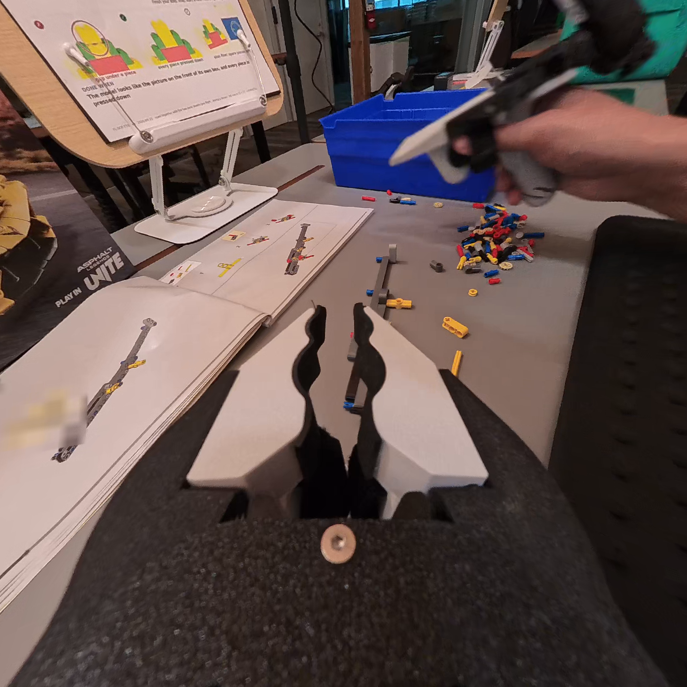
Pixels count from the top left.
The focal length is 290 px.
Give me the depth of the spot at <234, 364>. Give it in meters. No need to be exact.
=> 0.26m
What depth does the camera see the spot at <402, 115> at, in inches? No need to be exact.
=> 22in
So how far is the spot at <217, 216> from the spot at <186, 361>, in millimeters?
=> 339mm
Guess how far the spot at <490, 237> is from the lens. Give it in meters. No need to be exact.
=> 0.35m
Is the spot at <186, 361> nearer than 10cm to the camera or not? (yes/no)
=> no
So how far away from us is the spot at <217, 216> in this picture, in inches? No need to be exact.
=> 19in
